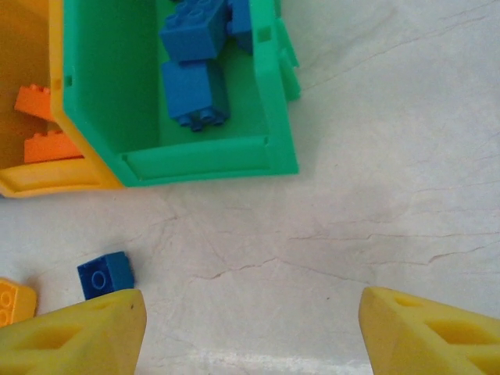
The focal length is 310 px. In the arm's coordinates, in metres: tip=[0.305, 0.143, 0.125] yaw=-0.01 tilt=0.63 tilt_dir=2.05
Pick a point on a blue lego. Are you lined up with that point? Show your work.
Blue lego: at (105, 273)
Going straight down, the gripper lands at: (307, 257)
Error right in the picture ≈ -0.149 m
Error up in the picture ≈ -0.016 m
Picture right, in the arm's axes = (cos(yaw), sin(yaw)) = (cos(-0.01), sin(-0.01)) = (1.000, -0.010)
Picture up, in the arm's axes = (-sin(yaw), cos(yaw)) = (0.010, 1.000)
Move = error right * picture right + error up * picture up = -0.149 * (1.000, -0.010) + (-0.016) * (0.010, 1.000) = (-0.149, -0.015) m
New position = tip + move = (0.305, 0.143) + (-0.149, -0.015) = (0.156, 0.128) m
Length of the move = sqrt((-0.149)^2 + (-0.015)^2) = 0.150 m
Lined up (within 0.02 m)? 0.150 >= 0.02, so no
